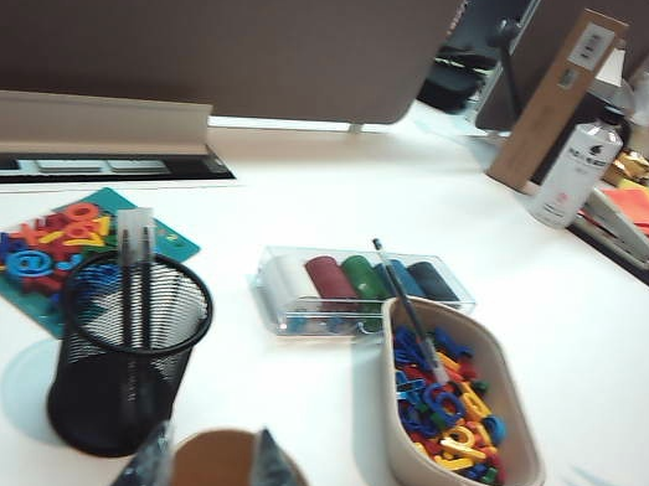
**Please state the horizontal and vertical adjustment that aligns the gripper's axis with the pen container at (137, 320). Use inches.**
left 3.0 inches, down 5.9 inches

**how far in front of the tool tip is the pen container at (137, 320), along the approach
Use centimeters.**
about 22.2 centimeters

